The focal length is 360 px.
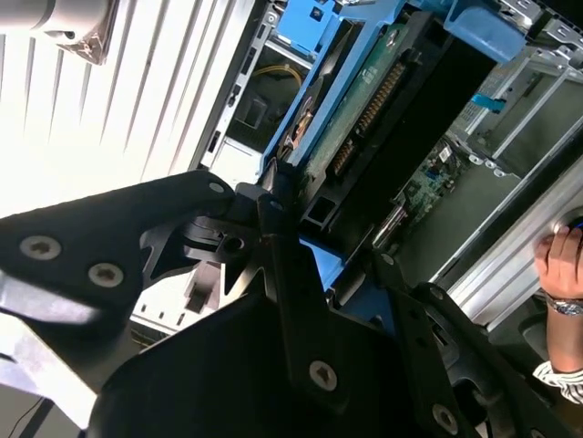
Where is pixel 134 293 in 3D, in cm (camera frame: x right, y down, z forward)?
(-2.9, 1.4, 6.7)

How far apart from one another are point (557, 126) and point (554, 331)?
506mm

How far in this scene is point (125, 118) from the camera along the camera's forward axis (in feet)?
1.831

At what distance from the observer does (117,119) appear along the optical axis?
560 mm

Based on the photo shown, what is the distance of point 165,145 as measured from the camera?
0.578 m

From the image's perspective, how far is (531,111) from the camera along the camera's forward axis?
1.215ft

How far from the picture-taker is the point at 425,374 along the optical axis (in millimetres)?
77

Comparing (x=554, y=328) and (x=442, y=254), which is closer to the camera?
(x=442, y=254)

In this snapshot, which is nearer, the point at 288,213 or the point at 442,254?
the point at 288,213

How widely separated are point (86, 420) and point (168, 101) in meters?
0.545

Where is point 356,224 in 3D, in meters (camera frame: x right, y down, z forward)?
(0.023, 0.003, 0.124)

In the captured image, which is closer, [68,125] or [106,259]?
[106,259]

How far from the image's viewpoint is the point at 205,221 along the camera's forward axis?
104 millimetres

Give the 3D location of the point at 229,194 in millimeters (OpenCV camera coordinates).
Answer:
(-18, -7, 109)

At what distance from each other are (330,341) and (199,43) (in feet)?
1.705

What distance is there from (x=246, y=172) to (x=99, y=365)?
1.199 ft

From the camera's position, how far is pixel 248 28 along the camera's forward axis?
33.3cm

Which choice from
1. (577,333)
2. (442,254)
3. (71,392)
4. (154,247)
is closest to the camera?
(71,392)

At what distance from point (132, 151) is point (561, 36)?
1.865ft

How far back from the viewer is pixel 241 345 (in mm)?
70

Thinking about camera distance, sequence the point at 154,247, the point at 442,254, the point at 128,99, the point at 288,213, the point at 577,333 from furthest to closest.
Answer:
the point at 577,333 > the point at 128,99 > the point at 442,254 > the point at 288,213 > the point at 154,247

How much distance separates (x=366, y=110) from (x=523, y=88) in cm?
50.8

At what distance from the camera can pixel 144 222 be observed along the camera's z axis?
8.4cm
